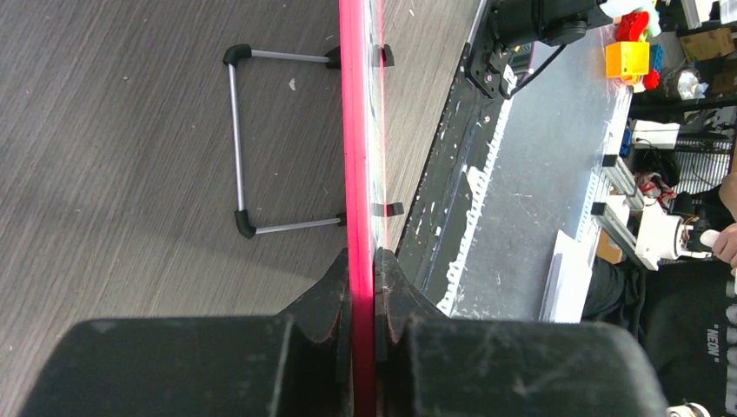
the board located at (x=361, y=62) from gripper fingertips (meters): 0.08
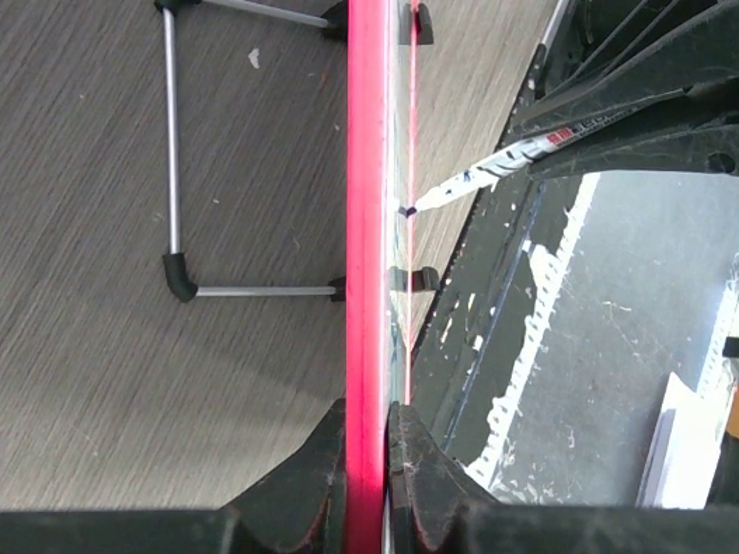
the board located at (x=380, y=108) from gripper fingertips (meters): 0.08
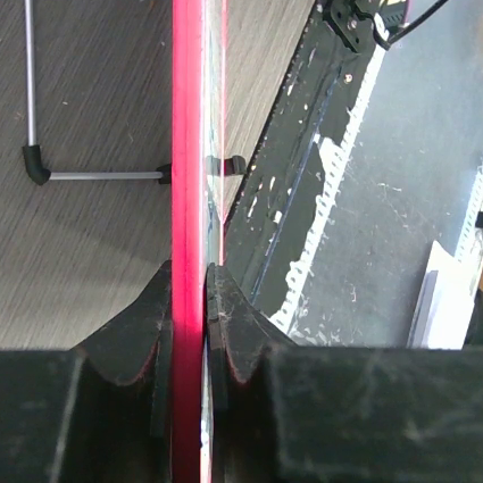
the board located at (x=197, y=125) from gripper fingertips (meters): 0.07
